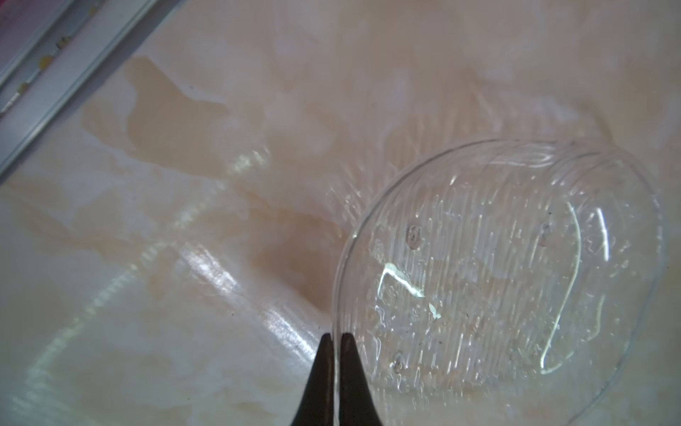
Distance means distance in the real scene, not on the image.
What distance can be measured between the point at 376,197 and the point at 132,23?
97 millimetres

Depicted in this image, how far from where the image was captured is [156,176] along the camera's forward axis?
0.08 meters

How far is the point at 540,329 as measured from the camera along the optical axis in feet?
0.43

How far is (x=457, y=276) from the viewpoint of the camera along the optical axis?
0.371 feet

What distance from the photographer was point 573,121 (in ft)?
0.34

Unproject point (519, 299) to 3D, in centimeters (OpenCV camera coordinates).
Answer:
(9.5, 4.4, 12.3)

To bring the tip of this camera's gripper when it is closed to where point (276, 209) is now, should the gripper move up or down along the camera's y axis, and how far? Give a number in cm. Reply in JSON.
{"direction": "up", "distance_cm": 5.0}

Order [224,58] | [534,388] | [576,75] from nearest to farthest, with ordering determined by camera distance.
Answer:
[224,58] → [576,75] → [534,388]

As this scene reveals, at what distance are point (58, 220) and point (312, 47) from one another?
10.4cm

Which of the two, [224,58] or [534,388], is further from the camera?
[534,388]

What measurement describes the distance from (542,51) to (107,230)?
0.580 ft

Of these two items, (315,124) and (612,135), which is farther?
(612,135)

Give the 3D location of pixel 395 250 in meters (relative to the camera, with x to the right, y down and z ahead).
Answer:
(0.026, 0.017, 0.104)

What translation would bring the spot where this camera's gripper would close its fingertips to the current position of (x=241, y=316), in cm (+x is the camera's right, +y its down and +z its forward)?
(-3.9, -0.8, 0.6)

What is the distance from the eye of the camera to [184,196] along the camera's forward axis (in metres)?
0.09

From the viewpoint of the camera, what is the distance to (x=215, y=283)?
0.10 meters

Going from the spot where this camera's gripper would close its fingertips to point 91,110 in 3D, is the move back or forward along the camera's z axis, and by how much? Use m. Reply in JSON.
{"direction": "back", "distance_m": 0.018}

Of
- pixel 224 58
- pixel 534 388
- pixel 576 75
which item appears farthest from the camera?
pixel 534 388

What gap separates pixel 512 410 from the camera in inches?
5.62

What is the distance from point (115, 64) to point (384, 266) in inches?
4.61

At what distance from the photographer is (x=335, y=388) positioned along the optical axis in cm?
7.1

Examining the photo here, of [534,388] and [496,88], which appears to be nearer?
[496,88]

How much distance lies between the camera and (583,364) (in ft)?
0.47

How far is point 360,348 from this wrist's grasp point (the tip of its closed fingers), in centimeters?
2.7

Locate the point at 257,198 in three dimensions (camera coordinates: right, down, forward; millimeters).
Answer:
(-30, -3, 90)

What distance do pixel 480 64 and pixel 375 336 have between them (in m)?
0.12

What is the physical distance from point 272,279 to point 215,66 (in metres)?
0.07
